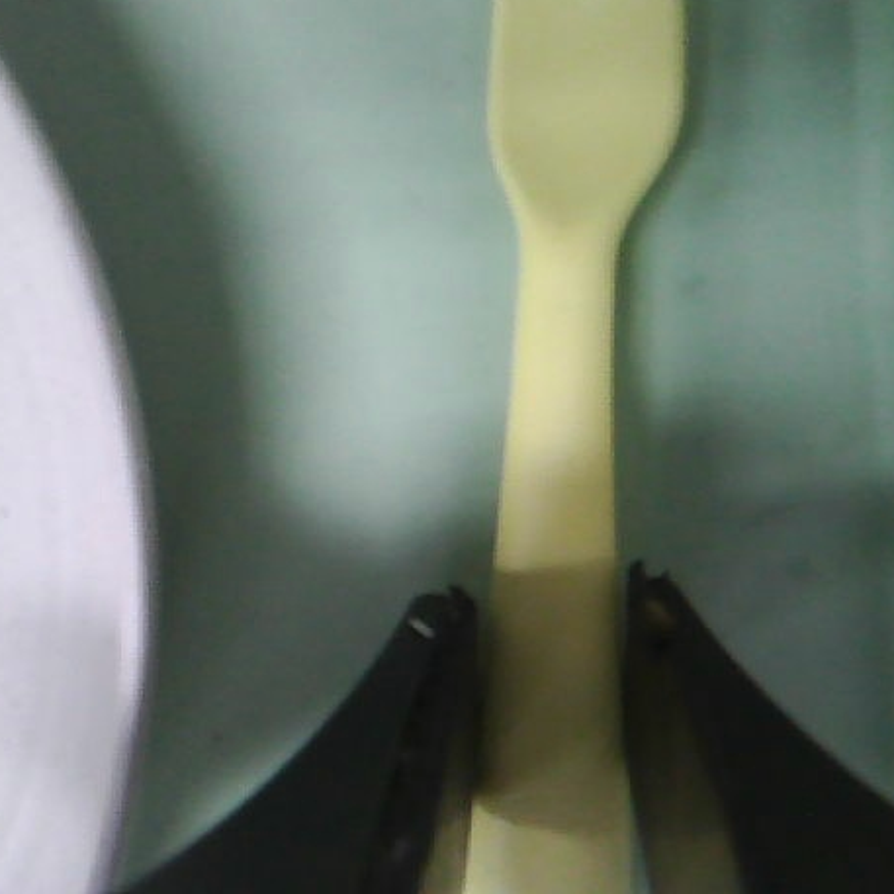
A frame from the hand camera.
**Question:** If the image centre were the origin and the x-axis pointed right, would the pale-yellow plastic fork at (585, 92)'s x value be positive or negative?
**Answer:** positive

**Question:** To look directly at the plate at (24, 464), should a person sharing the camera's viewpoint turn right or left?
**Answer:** left

